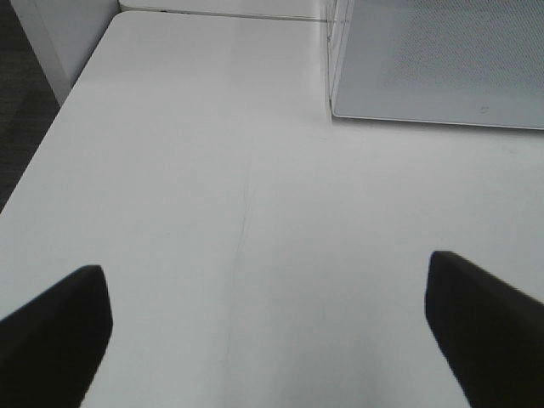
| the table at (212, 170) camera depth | 48.4 centimeters |
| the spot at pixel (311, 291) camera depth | 38.9 centimeters |
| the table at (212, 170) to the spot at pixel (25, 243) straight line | 20.2 centimeters |
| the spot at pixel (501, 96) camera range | 48.7 centimeters |
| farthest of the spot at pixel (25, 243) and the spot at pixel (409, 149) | the spot at pixel (409, 149) |
